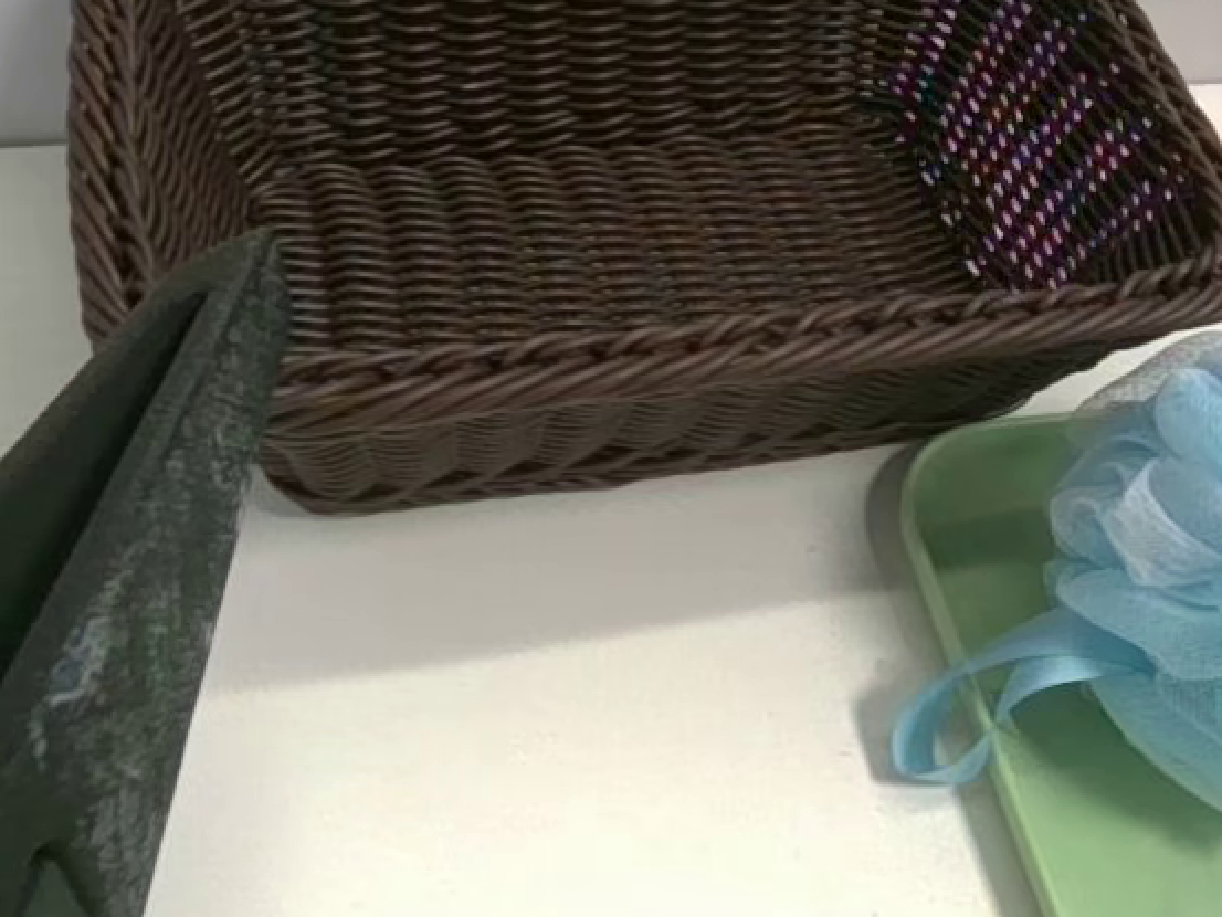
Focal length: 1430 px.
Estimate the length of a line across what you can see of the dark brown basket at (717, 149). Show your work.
Actual span ~ 29.3 cm
Edges: (74, 207), (1189, 101)
Apparent span = sqrt((1189 - 74)**2 + (207 - 101)**2) = 1120 px
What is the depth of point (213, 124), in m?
0.429
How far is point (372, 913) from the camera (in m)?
0.328
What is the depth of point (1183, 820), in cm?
36.6
